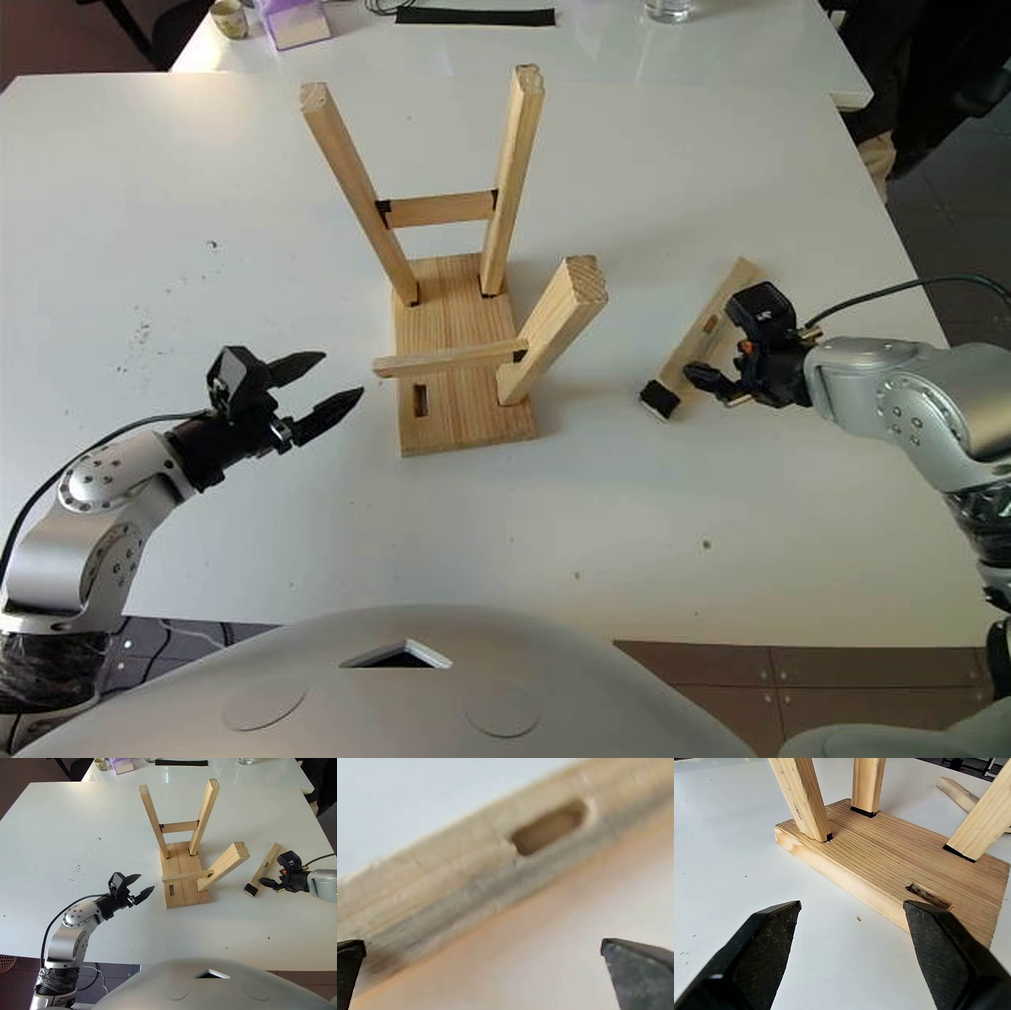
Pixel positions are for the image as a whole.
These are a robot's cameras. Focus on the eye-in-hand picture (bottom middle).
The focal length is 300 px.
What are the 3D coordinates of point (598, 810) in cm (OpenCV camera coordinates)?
(3.4, -2.6, 11.8)

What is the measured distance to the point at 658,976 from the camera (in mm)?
69

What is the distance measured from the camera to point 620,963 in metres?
0.09

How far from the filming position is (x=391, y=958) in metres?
0.10

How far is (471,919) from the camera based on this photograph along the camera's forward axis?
10.2 cm

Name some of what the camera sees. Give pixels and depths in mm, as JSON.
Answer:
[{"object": "loose pale wooden leg", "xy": [520, 862], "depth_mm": 108}]

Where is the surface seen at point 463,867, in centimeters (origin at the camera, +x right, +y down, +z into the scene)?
(-1.4, -0.5, 10.3)

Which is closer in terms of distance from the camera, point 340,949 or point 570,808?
point 340,949

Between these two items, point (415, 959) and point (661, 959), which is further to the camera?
point (415, 959)

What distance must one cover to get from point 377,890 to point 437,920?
21 millimetres

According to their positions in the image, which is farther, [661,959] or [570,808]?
[570,808]

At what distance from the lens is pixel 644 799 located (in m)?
0.12

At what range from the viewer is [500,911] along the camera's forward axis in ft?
0.34

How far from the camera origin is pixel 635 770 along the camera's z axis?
0.12 m

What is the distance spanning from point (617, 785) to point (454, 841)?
0.07 metres

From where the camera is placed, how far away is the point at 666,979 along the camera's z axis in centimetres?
6.6
